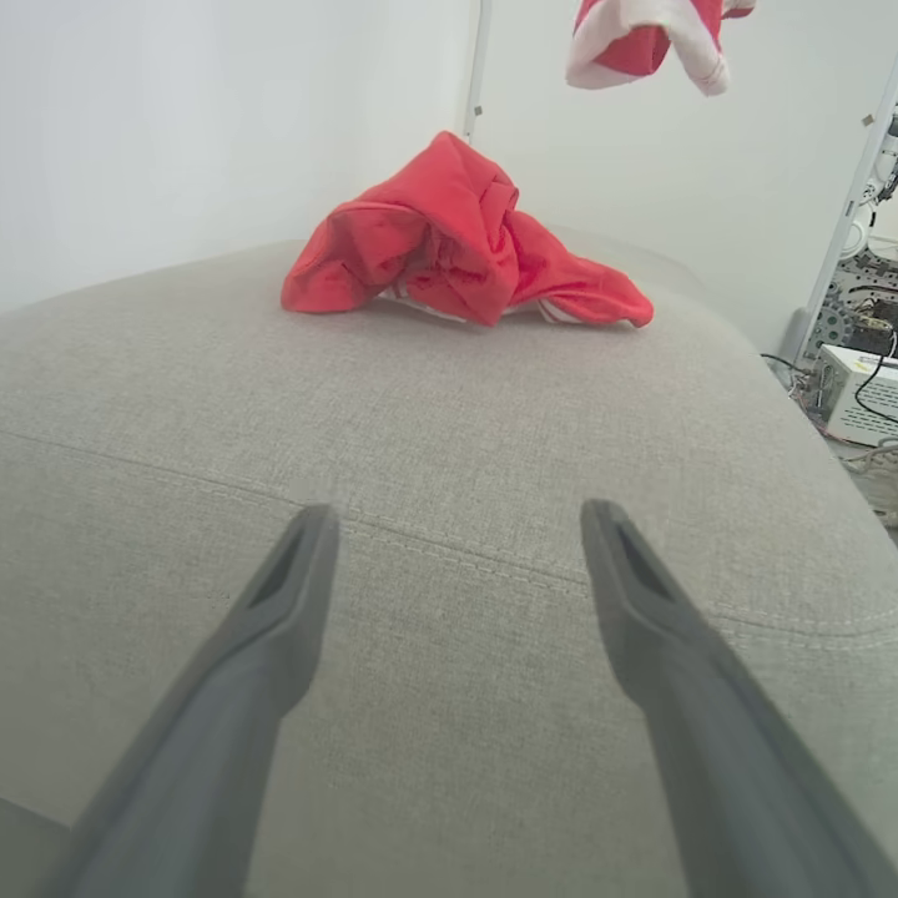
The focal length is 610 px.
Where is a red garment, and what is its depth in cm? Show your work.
Pixel: (433, 238)
Edges: (466, 319), (478, 154)
Size in pixels = sqrt((478 - 466)^2 + (319 - 154)^2) = 165 px
Real size: about 9.3 cm
Distance from the camera = focal length * real size / size in pixels = 610 * 9.3 / 165 = 34.4 cm
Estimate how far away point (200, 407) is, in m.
0.268
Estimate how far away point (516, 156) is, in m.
1.501
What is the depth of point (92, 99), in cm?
51.6
